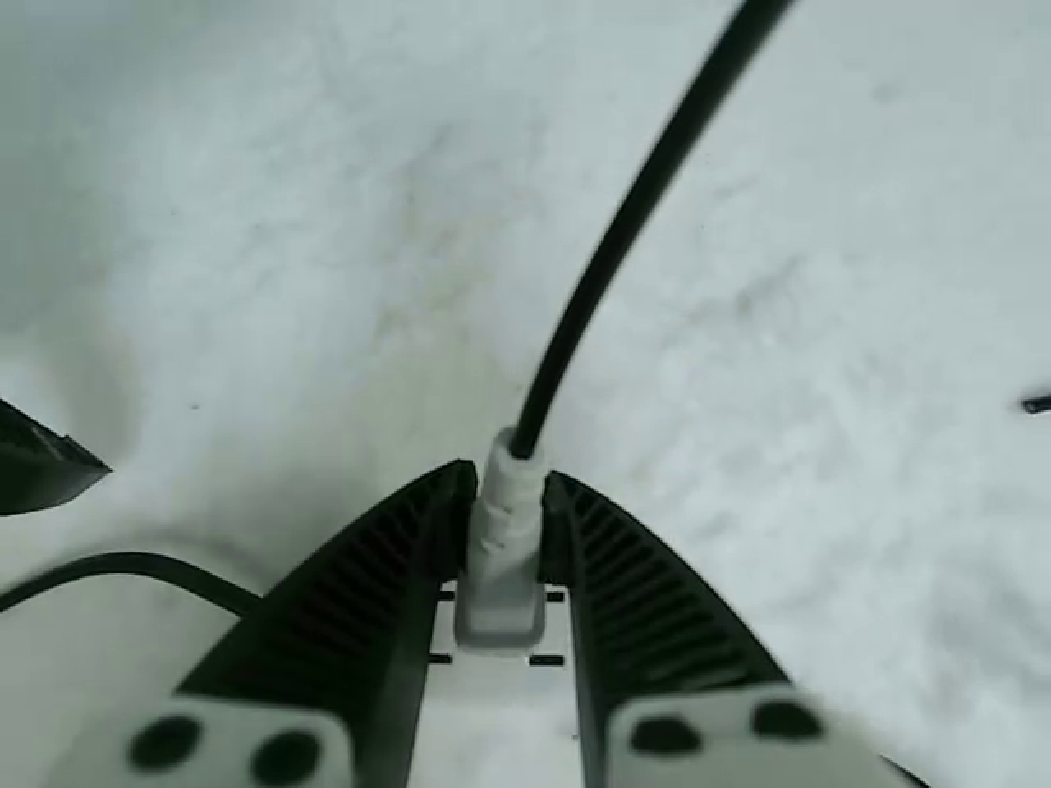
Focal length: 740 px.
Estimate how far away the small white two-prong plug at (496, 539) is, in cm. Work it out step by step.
Actual size ≈ 1.2 cm
Opposite edges: (469, 538), (541, 542)
Size in pixels = sqrt((541 - 469)^2 + (542 - 538)^2) = 72 px
Distance from the camera = focal length * actual size / size in pixels = 740 * 1.2 / 72 = 12.3 cm
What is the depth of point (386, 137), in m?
0.234
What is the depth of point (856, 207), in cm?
21.9
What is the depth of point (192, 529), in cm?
18.2
